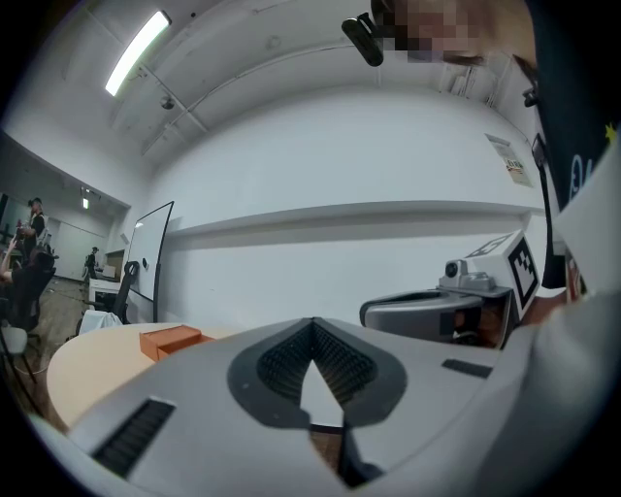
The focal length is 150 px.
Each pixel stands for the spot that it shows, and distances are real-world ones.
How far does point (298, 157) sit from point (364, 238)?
0.698 m

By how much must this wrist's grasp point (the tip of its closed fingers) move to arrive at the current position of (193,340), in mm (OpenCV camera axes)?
(-508, 337, 351)

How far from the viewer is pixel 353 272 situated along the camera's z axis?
31.52 inches

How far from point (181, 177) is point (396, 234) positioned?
2316mm

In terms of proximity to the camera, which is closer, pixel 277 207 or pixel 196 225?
pixel 277 207

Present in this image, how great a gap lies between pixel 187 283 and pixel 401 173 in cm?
187.3

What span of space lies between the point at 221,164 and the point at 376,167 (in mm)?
1329

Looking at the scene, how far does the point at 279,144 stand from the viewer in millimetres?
1002

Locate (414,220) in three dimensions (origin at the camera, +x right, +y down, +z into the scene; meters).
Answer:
(0.624, -0.168, 0.767)

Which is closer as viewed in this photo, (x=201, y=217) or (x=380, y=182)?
(x=380, y=182)

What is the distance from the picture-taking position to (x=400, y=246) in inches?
30.09

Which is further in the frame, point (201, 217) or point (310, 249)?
point (201, 217)

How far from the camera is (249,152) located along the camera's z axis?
107.0 centimetres

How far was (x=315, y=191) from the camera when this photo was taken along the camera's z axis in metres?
0.804

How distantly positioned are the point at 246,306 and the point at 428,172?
142.9 centimetres

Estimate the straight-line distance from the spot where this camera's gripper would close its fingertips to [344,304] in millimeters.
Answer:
733

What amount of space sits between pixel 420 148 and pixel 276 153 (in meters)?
1.020

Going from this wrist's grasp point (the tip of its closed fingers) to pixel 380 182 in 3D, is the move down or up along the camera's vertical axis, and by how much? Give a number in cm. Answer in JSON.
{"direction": "up", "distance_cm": 42.3}

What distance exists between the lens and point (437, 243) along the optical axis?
70.6 centimetres

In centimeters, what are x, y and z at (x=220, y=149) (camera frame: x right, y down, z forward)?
(-96.0, -105.0, 123.3)

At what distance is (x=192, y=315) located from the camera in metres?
1.013

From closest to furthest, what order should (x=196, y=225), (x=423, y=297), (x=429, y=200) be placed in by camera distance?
(x=423, y=297), (x=429, y=200), (x=196, y=225)

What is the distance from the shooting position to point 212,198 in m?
1.041

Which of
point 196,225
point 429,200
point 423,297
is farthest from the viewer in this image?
point 196,225

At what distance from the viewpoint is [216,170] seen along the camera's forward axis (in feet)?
3.738

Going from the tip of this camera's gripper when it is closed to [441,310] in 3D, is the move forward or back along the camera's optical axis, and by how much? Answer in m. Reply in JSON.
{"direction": "back", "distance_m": 0.029}

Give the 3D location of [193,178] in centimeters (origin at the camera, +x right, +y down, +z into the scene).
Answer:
(-127.1, -76.4, 124.0)
